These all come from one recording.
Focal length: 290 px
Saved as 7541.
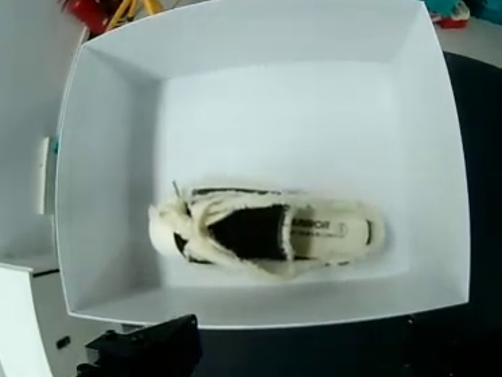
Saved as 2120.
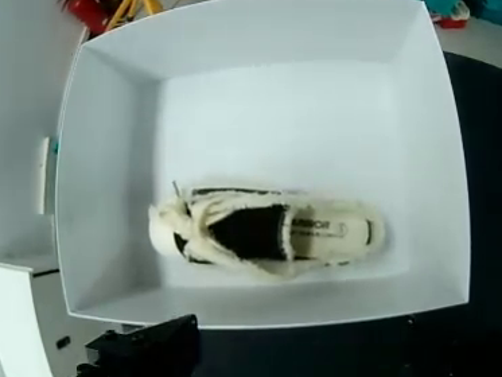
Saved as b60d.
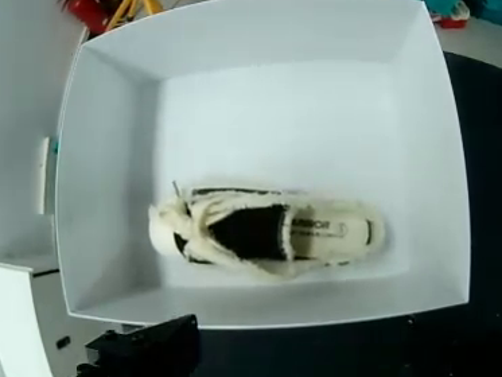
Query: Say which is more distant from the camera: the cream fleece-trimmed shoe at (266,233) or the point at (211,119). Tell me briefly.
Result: My answer is the point at (211,119).
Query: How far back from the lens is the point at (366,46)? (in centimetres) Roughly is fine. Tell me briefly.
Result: That's 30 centimeters.
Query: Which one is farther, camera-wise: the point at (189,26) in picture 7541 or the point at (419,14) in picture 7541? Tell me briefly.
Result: The point at (189,26) in picture 7541 is the farther one.
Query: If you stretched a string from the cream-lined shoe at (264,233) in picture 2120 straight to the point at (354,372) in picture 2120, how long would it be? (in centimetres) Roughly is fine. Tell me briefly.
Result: Close to 23 centimeters.
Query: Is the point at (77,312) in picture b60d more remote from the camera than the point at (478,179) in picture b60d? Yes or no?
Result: No
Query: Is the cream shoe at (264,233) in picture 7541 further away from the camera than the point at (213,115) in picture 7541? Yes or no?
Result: No
